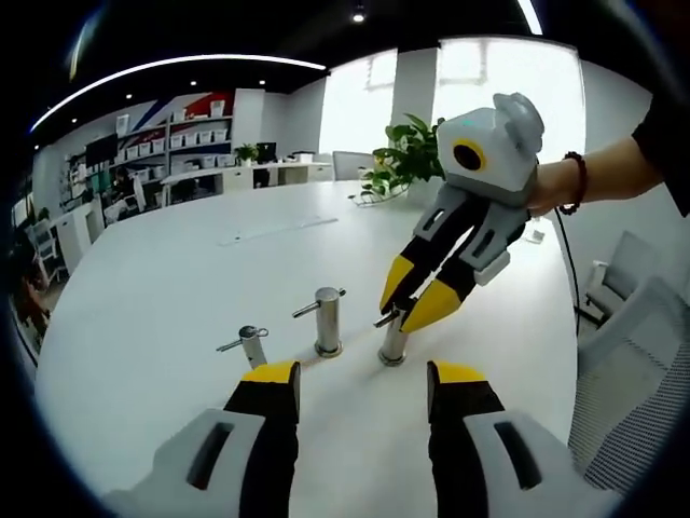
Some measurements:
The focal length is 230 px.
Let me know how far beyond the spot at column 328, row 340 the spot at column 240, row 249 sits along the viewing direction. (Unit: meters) approximately 0.187 m
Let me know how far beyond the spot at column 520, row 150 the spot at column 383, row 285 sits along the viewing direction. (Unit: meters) approximately 0.208 m
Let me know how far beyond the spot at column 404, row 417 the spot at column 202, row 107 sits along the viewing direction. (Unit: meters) approximately 3.165 m
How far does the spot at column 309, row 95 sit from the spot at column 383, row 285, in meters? approximately 5.377 m
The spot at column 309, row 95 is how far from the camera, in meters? approximately 4.010 m
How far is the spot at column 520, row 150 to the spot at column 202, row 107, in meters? approximately 5.916 m
